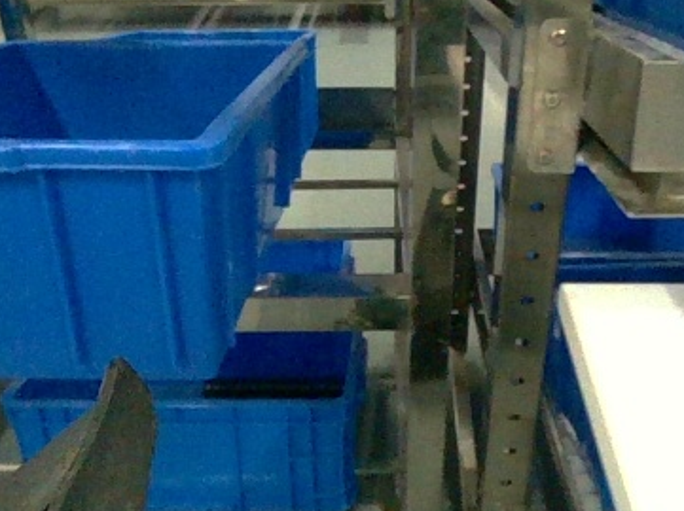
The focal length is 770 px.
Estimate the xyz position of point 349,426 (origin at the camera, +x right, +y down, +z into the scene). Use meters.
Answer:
(0.011, 0.212, 0.957)

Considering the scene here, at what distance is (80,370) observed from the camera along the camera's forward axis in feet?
1.766

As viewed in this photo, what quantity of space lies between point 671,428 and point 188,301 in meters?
0.312

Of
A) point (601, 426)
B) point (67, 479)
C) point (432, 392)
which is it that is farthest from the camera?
point (432, 392)

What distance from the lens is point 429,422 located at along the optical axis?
2.460 ft

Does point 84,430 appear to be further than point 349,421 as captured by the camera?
No

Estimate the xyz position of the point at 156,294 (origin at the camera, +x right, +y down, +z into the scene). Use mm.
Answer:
(-119, 25, 508)

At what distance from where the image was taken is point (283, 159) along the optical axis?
80.2 centimetres

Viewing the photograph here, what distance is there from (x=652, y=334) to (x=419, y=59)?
0.255 m

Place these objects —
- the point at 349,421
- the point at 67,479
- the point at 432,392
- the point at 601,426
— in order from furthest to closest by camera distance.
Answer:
1. the point at 349,421
2. the point at 432,392
3. the point at 601,426
4. the point at 67,479

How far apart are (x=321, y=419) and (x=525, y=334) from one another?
307 millimetres

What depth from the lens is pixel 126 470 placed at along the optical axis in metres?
0.091

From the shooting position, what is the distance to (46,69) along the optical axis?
3.041 feet

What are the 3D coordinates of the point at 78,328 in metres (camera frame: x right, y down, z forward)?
(-0.171, 0.047, 0.518)

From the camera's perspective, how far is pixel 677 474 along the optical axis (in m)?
0.408

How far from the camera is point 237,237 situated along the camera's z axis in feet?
1.912

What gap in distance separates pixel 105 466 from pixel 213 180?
1.364 ft

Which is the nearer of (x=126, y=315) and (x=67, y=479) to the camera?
(x=67, y=479)

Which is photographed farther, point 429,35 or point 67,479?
point 429,35

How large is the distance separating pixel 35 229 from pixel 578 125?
402mm

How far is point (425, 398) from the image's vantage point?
733 mm

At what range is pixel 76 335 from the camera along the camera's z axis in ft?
1.701
